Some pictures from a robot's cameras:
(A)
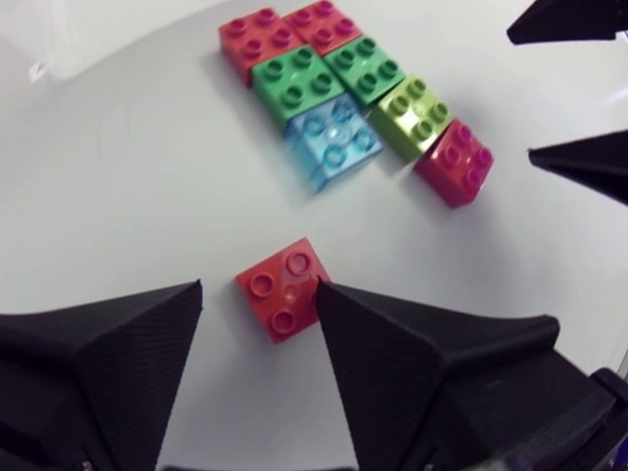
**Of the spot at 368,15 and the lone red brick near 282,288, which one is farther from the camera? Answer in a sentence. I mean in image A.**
Measured from the camera, the farther of the lone red brick near 282,288 and the spot at 368,15 is the spot at 368,15.

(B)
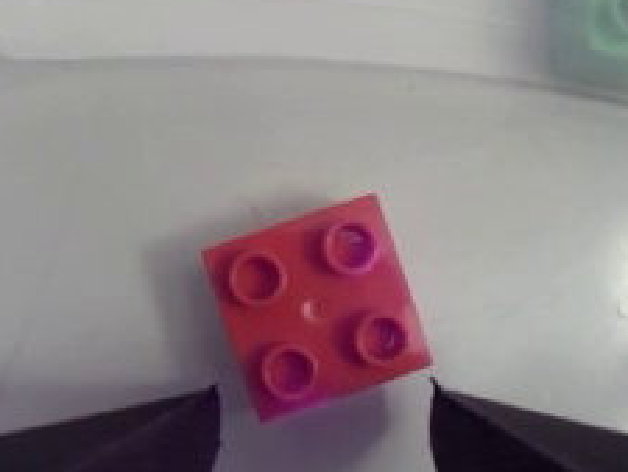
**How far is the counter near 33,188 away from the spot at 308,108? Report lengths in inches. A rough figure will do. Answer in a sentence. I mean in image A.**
The counter near 33,188 and the spot at 308,108 are 6in apart.

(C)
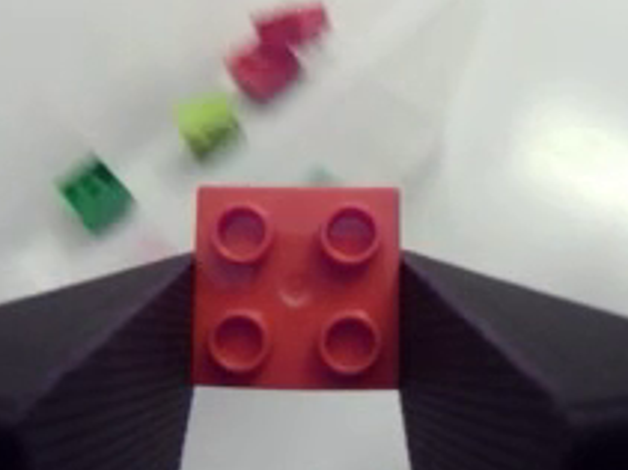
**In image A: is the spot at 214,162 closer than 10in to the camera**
Yes

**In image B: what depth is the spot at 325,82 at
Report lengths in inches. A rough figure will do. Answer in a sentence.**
The range from the camera to the spot at 325,82 is 5in.

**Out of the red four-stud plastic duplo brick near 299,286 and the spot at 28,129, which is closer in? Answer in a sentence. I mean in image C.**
Between the spot at 28,129 and the red four-stud plastic duplo brick near 299,286, the nearer to the camera turns out to be the red four-stud plastic duplo brick near 299,286.

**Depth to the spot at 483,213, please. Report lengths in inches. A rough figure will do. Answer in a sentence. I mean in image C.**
Looking through the camera, the spot at 483,213 is about 14in away.

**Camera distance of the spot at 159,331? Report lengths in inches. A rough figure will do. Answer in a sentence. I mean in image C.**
The camera sees the spot at 159,331 at a depth of 3in.

